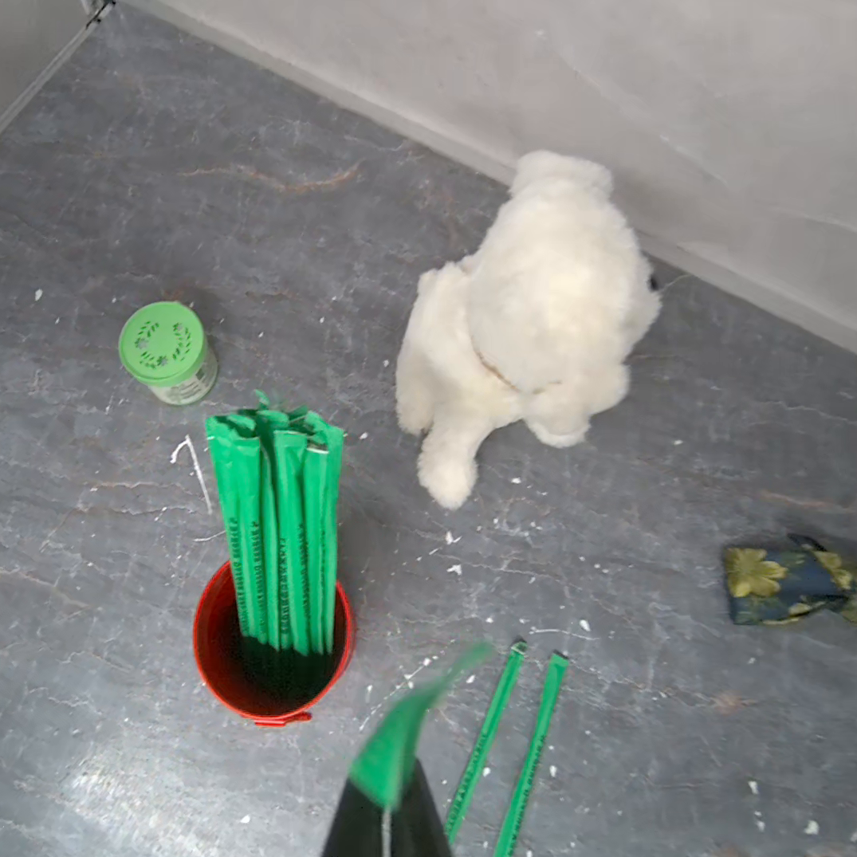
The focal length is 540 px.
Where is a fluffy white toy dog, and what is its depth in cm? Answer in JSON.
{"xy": [525, 327], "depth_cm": 29.2}
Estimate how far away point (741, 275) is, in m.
0.534
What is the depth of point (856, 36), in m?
0.360
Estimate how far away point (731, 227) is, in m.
0.505
